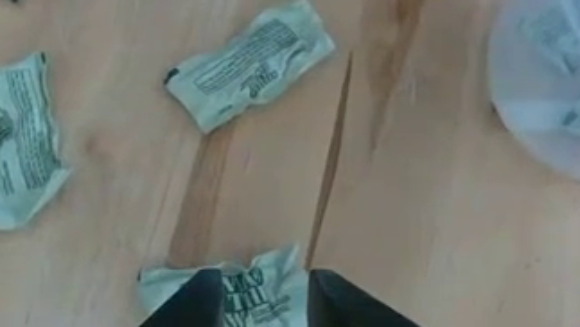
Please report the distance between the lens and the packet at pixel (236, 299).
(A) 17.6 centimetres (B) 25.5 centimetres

A

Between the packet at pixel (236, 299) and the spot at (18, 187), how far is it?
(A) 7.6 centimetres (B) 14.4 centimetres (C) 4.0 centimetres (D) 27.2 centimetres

A

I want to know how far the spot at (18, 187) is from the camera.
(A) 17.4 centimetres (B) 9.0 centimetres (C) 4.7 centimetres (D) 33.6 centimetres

A

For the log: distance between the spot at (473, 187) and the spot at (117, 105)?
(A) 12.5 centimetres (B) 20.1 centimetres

A

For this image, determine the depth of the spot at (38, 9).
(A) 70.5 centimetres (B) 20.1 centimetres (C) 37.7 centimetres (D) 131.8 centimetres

B

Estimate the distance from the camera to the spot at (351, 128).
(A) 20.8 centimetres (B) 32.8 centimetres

A

